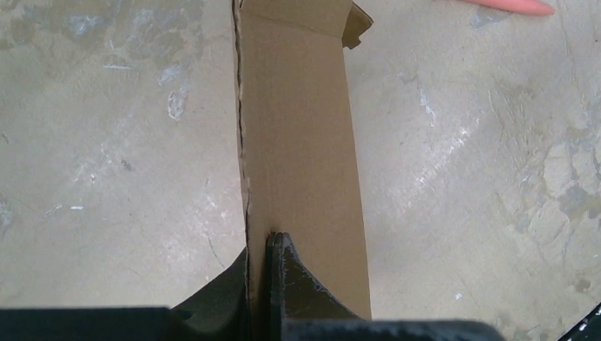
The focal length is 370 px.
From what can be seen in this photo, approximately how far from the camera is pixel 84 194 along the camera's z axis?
28.6cm

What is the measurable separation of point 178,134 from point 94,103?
0.219 feet

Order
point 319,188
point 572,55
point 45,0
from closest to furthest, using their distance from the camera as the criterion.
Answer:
point 319,188 < point 45,0 < point 572,55

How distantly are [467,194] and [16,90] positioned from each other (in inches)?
14.08

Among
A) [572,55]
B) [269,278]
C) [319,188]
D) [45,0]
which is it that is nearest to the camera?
[269,278]

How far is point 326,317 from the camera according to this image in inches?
1.33

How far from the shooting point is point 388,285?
310 mm

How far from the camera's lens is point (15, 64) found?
27.1cm

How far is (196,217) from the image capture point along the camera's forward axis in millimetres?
293

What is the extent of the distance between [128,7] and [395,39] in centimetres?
19.9

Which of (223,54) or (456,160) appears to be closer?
(223,54)

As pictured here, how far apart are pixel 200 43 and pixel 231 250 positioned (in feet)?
0.53

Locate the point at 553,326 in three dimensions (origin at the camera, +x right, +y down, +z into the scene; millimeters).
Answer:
(219, 135, 322)

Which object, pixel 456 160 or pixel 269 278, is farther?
pixel 456 160

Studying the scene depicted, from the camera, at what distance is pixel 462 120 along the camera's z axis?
0.965 feet

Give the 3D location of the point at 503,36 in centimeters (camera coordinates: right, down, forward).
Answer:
(15.4, -10.1, 28.7)

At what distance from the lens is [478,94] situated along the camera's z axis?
0.958 feet

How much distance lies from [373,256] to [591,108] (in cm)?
20.9

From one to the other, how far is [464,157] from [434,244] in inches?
2.92

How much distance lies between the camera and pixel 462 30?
0.28 meters

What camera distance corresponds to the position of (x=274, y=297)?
87 millimetres

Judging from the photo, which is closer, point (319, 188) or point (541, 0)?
point (319, 188)

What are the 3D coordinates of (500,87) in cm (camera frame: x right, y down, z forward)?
(15.5, -6.4, 29.2)
